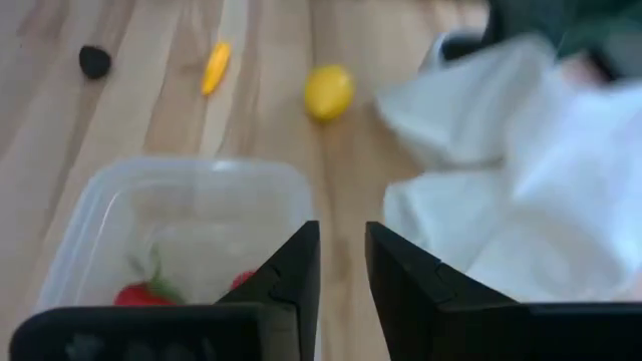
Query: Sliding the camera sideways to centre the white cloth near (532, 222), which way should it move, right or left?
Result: right
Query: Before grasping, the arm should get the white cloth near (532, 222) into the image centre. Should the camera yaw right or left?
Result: right
